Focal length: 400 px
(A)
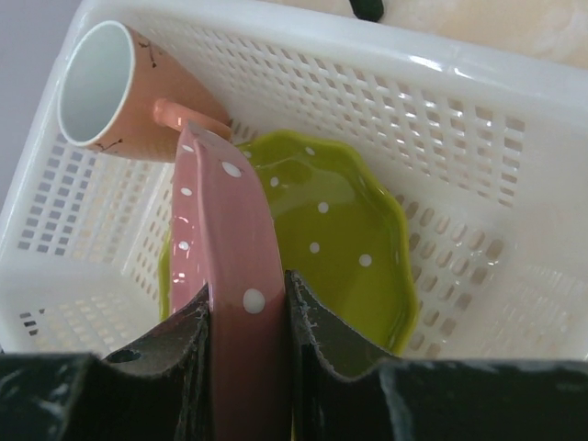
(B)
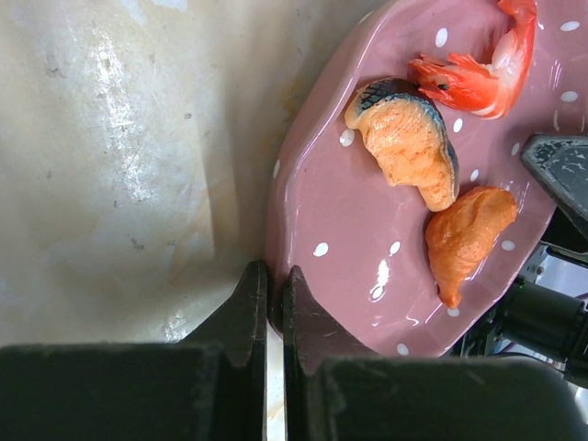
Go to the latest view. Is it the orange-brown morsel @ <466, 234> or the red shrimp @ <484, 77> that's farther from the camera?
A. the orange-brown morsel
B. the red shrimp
A

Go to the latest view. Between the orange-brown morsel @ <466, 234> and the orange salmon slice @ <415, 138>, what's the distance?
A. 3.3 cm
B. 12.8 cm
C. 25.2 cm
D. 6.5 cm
D

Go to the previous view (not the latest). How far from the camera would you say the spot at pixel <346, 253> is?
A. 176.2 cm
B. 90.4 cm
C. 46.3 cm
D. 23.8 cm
D

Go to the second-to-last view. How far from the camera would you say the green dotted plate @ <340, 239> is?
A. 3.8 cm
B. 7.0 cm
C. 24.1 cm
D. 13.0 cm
C

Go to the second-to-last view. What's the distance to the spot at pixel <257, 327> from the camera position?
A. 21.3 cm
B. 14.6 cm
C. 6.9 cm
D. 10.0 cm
D

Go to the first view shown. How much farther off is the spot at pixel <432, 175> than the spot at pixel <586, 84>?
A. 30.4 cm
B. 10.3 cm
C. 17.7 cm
B

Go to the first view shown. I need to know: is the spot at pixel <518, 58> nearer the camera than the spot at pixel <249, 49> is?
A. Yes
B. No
A

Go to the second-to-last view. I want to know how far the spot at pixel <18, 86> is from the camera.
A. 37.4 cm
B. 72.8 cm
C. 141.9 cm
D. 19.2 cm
A

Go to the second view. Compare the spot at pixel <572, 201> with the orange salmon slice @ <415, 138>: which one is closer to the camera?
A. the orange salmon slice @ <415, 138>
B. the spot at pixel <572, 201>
A

